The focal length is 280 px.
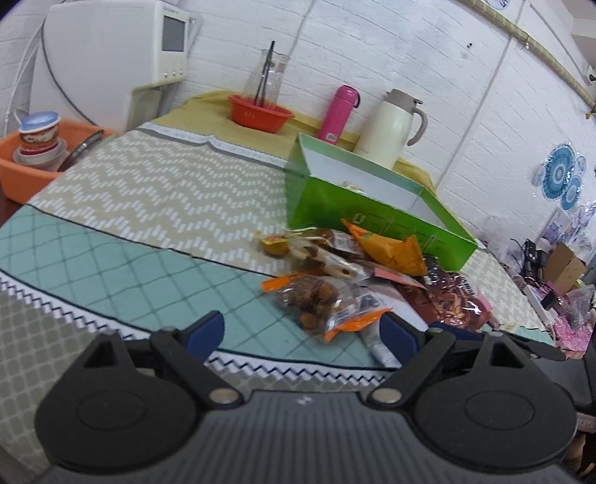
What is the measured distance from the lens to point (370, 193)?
52.6 cm

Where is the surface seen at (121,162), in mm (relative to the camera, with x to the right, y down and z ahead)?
(-242, -112, 292)

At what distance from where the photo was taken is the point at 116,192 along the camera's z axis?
0.244m

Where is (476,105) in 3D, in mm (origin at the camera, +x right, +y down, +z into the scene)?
(615, -517, 773)

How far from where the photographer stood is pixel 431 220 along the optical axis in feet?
1.594

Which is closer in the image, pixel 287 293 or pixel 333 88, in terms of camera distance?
pixel 287 293

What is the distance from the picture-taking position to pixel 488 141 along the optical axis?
0.853m

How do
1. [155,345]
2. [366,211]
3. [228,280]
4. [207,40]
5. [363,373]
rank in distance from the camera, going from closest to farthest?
[155,345] < [363,373] < [228,280] < [366,211] < [207,40]

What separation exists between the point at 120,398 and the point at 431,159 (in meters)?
1.045

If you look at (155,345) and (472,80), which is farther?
(472,80)

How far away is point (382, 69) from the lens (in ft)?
2.324

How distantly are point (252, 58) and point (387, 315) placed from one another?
2.672 ft

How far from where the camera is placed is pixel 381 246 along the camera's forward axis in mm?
272

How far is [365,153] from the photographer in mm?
770

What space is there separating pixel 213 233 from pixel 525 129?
1.248 metres

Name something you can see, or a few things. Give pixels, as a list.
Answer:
- clear pack (324, 302)

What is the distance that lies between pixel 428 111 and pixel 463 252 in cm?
65.8

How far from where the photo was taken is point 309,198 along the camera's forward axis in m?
0.298
